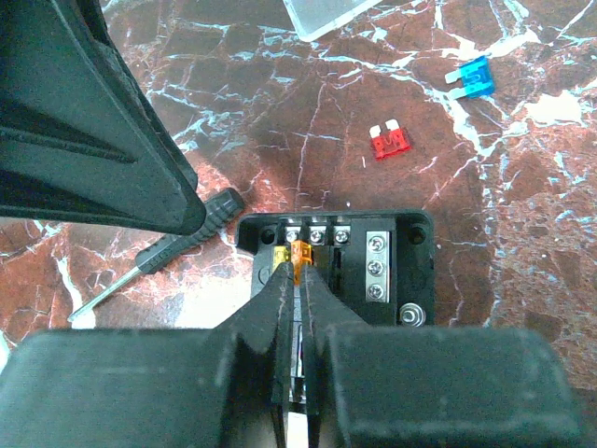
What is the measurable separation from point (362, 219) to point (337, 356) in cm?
12.7

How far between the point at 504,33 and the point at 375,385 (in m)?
0.204

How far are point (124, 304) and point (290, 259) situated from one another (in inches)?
5.01

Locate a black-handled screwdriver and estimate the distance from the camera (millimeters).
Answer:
(178, 245), 205 millimeters

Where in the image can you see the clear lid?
(326,12)

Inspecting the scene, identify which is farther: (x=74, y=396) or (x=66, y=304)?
(x=66, y=304)

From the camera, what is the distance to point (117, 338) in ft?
0.114

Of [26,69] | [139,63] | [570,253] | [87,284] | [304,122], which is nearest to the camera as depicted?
[26,69]

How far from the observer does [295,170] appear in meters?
0.203

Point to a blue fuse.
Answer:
[471,77]

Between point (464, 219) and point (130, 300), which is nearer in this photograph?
point (464, 219)

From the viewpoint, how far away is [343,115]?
7.84 inches

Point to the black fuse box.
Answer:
(382, 245)

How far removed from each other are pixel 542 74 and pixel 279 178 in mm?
137

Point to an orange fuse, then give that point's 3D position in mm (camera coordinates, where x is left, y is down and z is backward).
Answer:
(298, 253), at (1, 11, -154)

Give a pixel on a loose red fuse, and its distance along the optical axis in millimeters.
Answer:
[391,140], 184 millimeters

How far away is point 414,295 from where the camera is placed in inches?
6.12

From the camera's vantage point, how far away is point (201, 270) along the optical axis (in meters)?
0.212

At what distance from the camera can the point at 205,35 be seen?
24.6cm

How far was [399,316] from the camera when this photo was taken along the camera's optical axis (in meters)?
0.151

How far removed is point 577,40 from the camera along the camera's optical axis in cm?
16.5

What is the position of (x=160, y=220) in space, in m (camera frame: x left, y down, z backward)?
(0.052, -0.002, -0.135)

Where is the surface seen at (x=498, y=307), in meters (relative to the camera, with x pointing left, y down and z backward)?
(-0.085, 0.035, -0.157)
